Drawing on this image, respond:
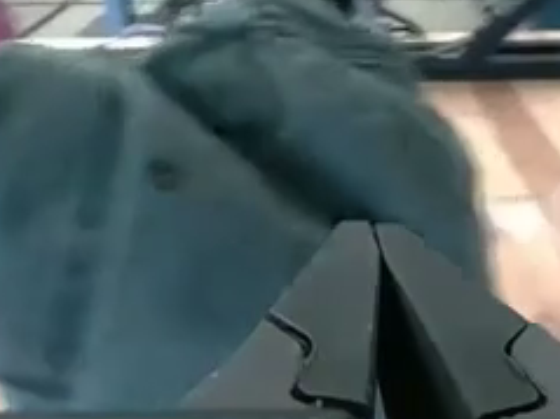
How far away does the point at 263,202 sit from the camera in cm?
18.8

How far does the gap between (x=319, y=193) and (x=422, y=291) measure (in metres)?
0.122

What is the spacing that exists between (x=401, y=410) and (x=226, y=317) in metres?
0.099

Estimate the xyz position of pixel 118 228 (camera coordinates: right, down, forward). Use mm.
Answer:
(-38, 4, 181)

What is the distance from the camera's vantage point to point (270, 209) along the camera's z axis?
0.616ft

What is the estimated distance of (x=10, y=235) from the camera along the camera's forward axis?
190mm

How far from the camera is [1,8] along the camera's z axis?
52.4cm

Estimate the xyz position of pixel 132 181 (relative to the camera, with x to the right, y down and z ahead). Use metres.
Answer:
(-0.034, -0.007, 0.179)

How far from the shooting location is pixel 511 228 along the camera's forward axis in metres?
0.485

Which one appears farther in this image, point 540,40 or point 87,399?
point 540,40

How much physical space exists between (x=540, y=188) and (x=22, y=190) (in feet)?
1.379

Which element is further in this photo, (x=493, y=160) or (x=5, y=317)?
(x=493, y=160)

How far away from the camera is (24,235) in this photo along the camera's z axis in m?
0.190

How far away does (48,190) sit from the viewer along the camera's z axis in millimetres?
188

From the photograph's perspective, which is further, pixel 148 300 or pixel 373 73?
pixel 373 73

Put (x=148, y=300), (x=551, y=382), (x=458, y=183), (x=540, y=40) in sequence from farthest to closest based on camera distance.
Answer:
(x=540, y=40), (x=458, y=183), (x=148, y=300), (x=551, y=382)

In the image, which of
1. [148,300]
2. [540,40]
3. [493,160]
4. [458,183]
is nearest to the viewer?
[148,300]

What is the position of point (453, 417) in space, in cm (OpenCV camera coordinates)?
(1.5, 1.8, 6.8)

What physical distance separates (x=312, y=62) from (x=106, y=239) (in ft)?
0.250

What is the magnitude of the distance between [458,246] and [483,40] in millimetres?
581

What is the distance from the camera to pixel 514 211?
50.3 centimetres

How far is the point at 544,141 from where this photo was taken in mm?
598

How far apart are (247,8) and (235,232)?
0.075 metres
